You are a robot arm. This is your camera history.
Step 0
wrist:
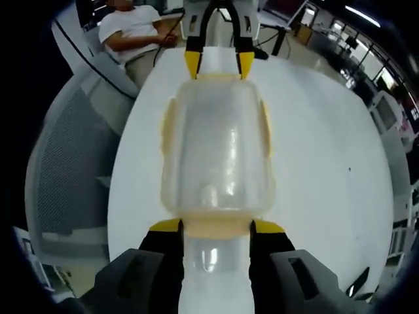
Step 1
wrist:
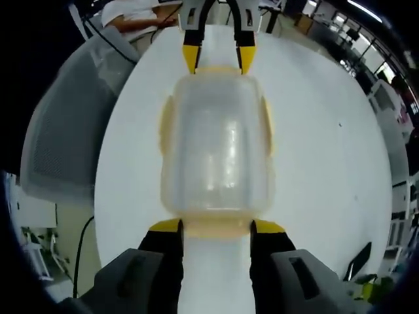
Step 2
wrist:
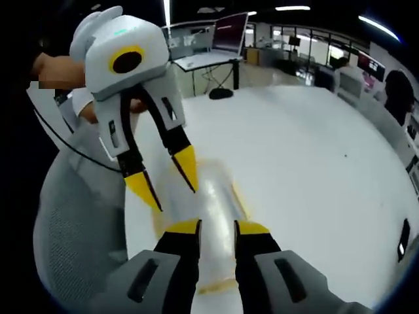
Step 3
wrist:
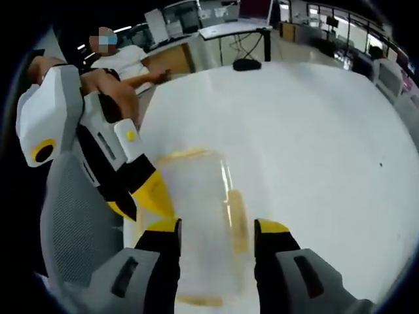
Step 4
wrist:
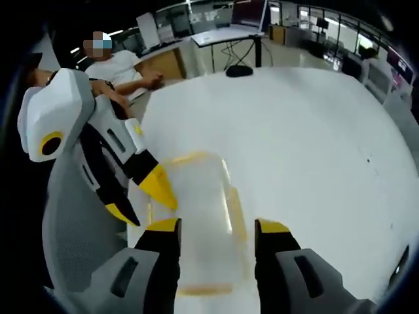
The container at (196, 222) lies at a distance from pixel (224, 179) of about 3.5 inches.
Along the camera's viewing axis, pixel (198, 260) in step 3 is 6.2 inches out.
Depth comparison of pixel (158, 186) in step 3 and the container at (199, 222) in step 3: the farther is the container at (199, 222) in step 3.
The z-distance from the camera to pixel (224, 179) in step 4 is 9.4 inches.
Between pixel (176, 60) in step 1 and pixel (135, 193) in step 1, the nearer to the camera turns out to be pixel (135, 193) in step 1.
